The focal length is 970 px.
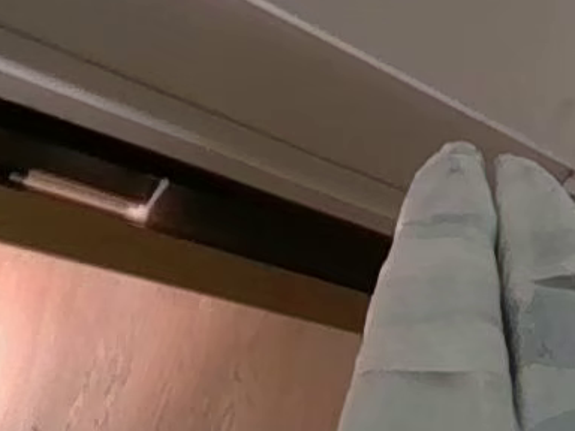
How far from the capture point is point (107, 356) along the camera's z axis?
171.1cm

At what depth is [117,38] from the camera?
67.7 centimetres

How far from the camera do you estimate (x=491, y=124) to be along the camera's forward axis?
2.918 feet

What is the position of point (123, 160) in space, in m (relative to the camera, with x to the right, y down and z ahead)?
(-0.144, -0.049, 0.895)

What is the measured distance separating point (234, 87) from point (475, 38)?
238mm

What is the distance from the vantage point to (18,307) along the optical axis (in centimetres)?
202.1

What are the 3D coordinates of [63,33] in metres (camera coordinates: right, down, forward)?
(-0.144, -0.119, 0.655)

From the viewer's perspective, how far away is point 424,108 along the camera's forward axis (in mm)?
849

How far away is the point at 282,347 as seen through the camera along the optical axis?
4.444 ft

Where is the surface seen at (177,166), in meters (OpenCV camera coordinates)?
(-0.098, -0.045, 0.916)

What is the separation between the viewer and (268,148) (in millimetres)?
767

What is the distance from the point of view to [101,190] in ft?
2.924

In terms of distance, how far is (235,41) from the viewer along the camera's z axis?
727 millimetres
